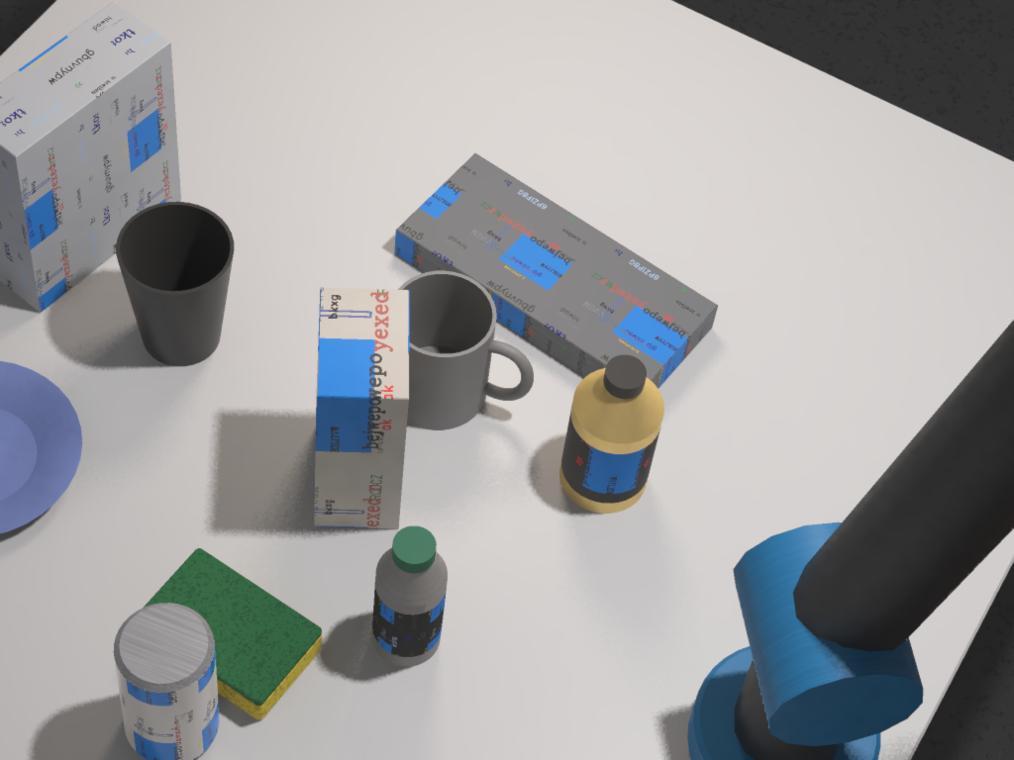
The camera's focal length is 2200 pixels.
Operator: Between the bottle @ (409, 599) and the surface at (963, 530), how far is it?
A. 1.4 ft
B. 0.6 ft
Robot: A
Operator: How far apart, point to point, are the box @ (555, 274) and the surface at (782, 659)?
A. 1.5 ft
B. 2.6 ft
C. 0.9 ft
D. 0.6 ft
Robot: A
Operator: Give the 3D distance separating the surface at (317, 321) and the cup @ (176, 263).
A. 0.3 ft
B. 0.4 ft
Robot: B
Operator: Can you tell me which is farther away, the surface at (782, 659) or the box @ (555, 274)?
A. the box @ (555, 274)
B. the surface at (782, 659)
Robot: A
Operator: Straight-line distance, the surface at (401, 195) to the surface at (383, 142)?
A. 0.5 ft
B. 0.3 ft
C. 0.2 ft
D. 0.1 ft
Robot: C
